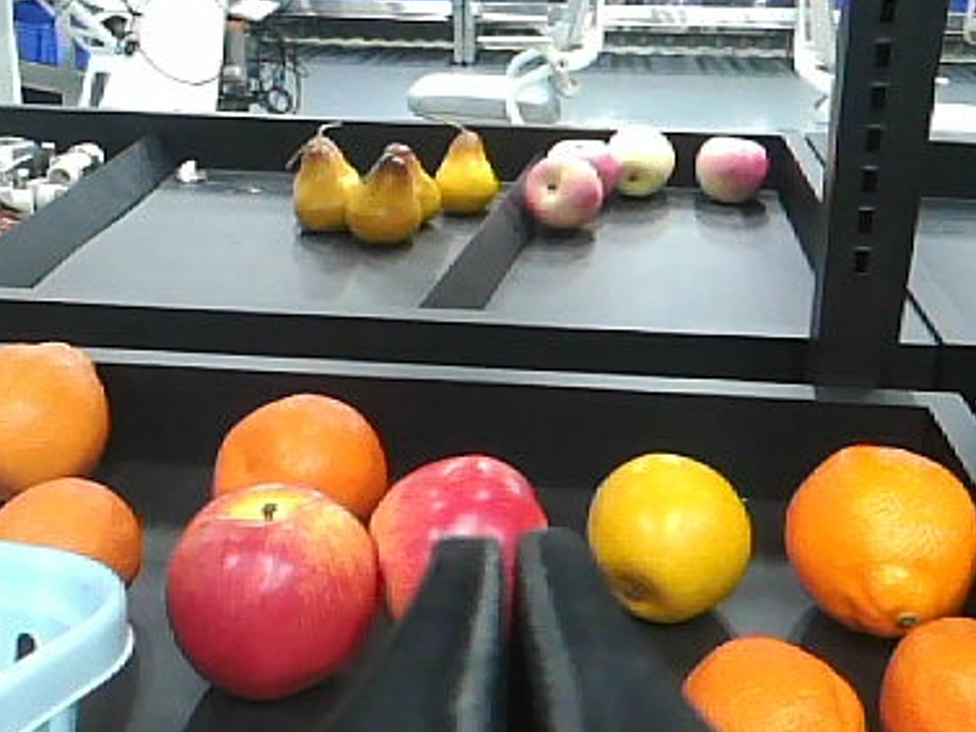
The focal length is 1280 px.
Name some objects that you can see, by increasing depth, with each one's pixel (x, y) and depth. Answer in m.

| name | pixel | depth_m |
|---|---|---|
| red apple | [273, 590] | 0.557 |
| red apple | [463, 494] | 0.601 |
| orange fruit | [671, 538] | 0.625 |
| orange fruit | [323, 442] | 0.687 |
| yellow pear | [385, 206] | 1.282 |
| yellow pear | [325, 180] | 1.324 |
| red apple | [559, 190] | 1.339 |
| yellow pear | [465, 180] | 1.417 |
| red apple | [606, 162] | 1.454 |
| red apple | [730, 170] | 1.457 |

